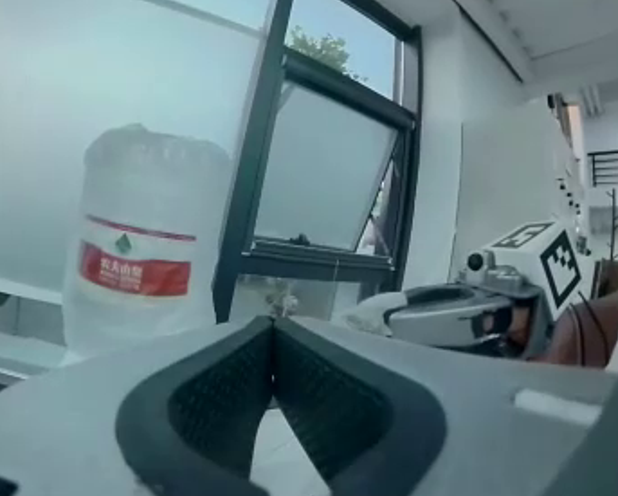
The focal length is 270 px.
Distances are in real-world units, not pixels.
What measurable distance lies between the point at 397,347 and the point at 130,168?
41.3cm

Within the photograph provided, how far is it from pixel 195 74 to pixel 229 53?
180mm

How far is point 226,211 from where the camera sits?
3.022 ft

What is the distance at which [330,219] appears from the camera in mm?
1389

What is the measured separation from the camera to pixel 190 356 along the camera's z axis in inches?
2.94

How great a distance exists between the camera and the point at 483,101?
4.481 feet

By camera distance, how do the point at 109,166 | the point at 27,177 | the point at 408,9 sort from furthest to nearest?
the point at 408,9, the point at 27,177, the point at 109,166

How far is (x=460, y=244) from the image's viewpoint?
1.22 meters

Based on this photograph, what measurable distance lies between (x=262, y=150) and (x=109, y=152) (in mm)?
675

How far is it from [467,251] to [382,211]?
508mm

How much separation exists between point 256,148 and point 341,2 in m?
1.12

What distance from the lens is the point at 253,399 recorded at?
0.10 m

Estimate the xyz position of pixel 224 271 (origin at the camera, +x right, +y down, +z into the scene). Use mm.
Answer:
(-297, 90, 947)

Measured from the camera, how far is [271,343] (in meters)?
0.11

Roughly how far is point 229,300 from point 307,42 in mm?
1234

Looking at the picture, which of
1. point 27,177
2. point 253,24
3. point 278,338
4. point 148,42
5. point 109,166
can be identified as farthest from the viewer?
point 253,24

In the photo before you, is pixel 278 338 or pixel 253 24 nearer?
pixel 278 338

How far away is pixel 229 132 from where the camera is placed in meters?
0.94

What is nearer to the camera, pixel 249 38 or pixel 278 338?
pixel 278 338

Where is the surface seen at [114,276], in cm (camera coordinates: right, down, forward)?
(-28.1, 5.5, 34.6)

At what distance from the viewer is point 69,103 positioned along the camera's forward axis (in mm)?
621

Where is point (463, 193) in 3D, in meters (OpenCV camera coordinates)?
(0.740, -0.228, 1.214)

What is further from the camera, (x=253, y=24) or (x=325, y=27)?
(x=325, y=27)
